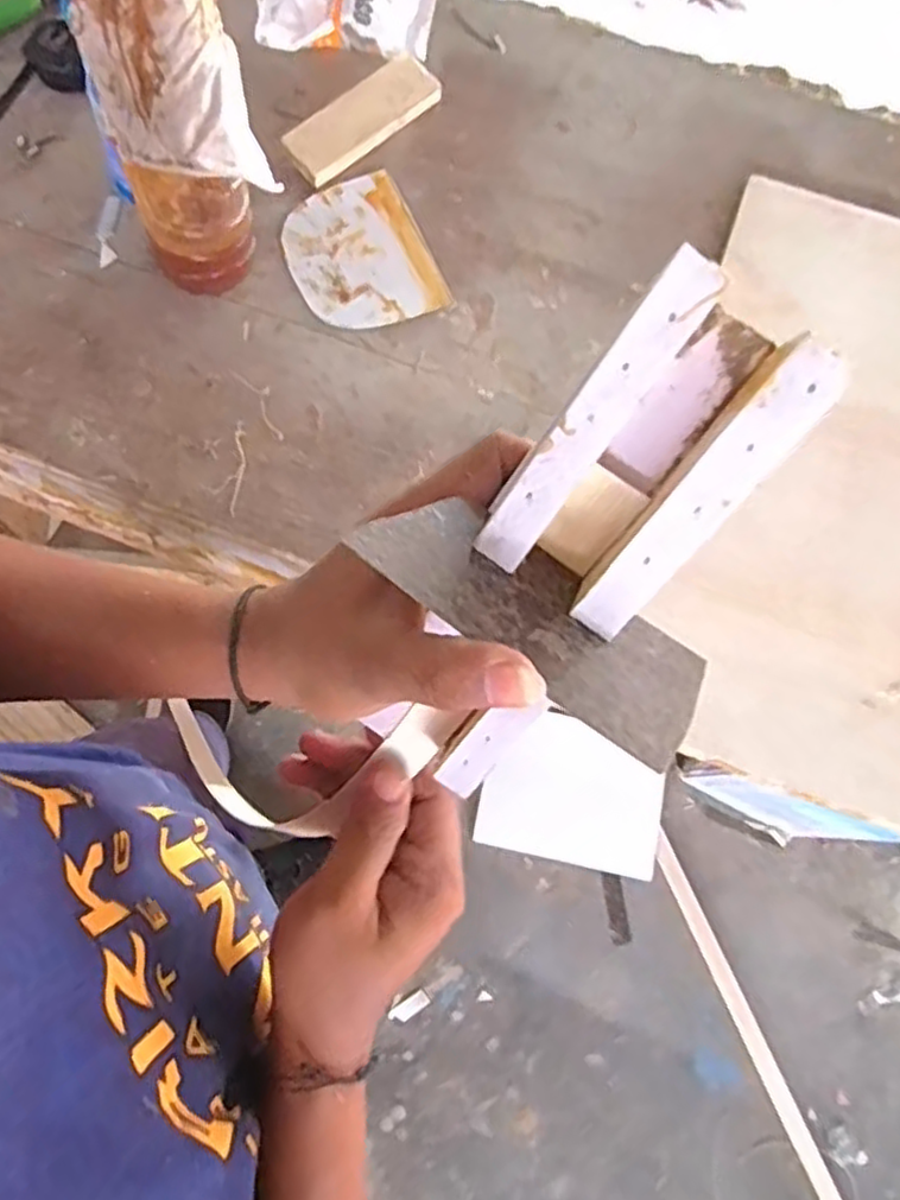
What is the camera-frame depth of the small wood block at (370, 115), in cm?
72.4
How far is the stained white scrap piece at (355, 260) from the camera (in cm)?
70.1
